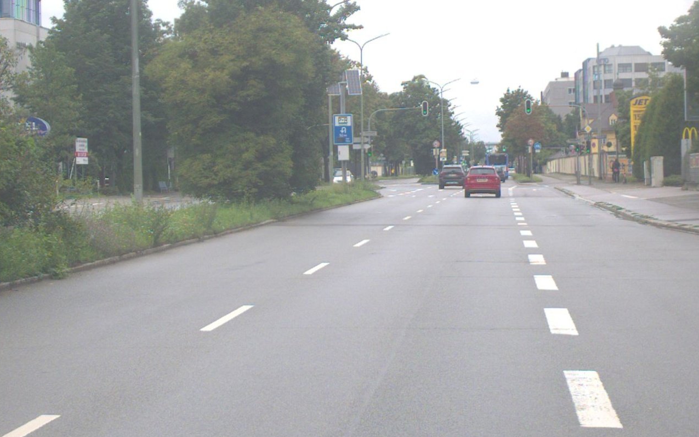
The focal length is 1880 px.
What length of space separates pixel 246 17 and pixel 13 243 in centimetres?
3263

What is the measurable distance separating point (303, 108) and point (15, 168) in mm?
30874

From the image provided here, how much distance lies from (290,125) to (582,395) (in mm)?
41118

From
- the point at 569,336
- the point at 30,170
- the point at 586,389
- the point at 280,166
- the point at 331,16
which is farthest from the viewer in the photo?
the point at 331,16

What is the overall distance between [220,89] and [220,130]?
146 centimetres

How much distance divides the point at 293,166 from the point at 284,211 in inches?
112

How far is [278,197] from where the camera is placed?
53572 millimetres

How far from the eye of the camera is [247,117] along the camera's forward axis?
176 ft

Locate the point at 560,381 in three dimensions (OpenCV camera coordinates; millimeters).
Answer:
(1478, 1137, 13252)

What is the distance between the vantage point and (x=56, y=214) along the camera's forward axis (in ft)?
86.1

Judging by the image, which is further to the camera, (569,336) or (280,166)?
(280,166)

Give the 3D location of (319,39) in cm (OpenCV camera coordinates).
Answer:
(-83, -497, 5247)

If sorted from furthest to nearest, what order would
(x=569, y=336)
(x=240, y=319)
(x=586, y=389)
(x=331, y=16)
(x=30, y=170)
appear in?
(x=331, y=16) → (x=30, y=170) → (x=240, y=319) → (x=569, y=336) → (x=586, y=389)

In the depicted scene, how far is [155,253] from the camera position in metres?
30.8

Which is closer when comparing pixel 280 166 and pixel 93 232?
pixel 93 232

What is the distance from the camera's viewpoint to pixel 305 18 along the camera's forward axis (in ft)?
176

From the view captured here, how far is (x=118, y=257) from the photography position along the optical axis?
2807cm

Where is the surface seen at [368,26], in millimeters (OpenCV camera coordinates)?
(595, -6153, 60641)

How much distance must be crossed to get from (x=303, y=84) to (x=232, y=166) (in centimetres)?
316

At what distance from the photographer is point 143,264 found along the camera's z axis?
2860 cm

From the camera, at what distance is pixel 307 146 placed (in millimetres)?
53094

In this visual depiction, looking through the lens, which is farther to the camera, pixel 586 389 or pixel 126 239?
pixel 126 239

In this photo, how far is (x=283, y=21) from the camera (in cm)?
5259
